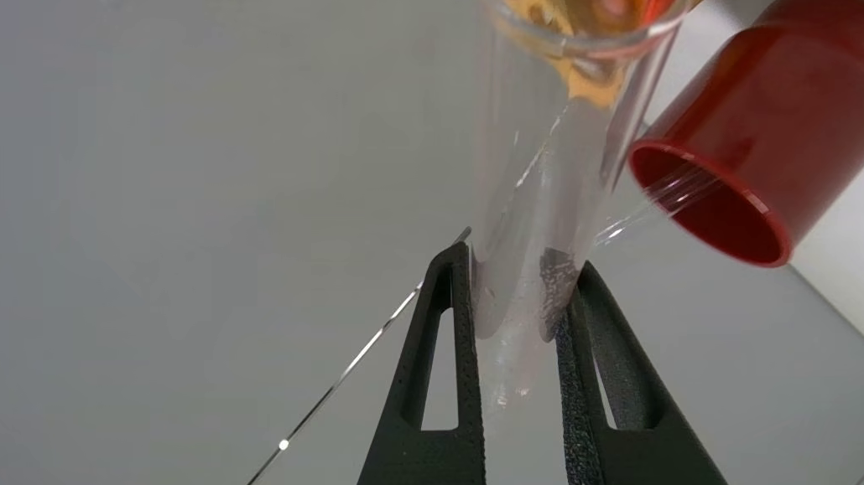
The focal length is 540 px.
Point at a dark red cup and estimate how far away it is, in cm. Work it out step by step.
Pixel: (776, 121)
Endpoints: (711, 59), (854, 175)
Apparent size = √((854 − 711)² + (175 − 59)²) = 184 px
Physical size ≈ 7.3 cm
Depth = focal length × physical size / apparent size = 540 × 7.3 / 184 = 21.4 cm
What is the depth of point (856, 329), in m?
0.476
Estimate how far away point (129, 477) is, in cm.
42.6
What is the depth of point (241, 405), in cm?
42.8
